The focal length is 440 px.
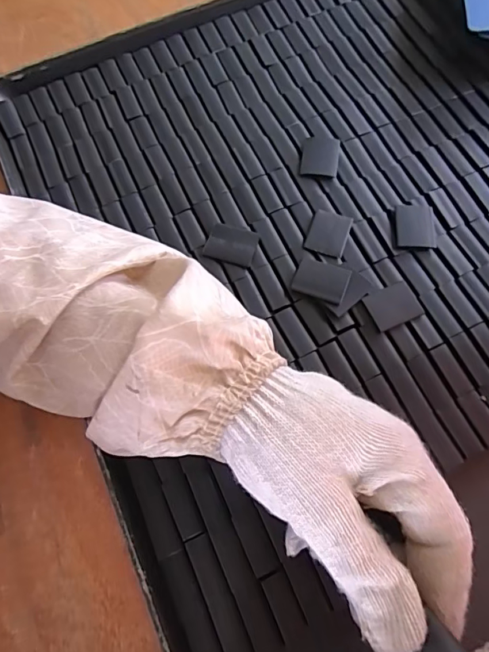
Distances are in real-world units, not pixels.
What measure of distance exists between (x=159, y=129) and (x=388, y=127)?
175 mm

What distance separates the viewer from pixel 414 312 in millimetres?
281

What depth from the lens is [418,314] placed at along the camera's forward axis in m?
0.281

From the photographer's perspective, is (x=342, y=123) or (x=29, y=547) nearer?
(x=29, y=547)

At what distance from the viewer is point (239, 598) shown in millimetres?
237

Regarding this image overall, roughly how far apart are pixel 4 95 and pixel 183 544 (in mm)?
362

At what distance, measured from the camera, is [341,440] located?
17.8cm

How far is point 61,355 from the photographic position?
0.226 m

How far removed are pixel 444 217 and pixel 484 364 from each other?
10.3 centimetres

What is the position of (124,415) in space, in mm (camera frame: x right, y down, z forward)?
(-52, 39, 193)

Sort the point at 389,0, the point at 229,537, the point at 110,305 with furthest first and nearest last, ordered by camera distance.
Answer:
the point at 389,0 → the point at 229,537 → the point at 110,305

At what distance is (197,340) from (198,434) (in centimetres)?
4.1

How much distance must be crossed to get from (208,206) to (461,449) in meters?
0.227

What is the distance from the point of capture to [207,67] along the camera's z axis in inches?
14.21

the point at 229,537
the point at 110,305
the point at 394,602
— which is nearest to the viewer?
the point at 394,602

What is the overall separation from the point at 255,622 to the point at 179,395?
142mm

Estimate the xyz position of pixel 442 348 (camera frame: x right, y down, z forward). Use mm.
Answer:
(123, 14, 275)

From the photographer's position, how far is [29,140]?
34.6cm

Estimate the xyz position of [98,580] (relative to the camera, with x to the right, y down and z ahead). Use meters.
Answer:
(-0.084, 0.147, 0.255)

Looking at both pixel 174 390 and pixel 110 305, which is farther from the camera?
pixel 110 305

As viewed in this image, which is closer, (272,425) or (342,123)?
(272,425)

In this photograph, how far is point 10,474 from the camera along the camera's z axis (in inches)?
10.82

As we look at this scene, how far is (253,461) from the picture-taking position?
0.180 meters
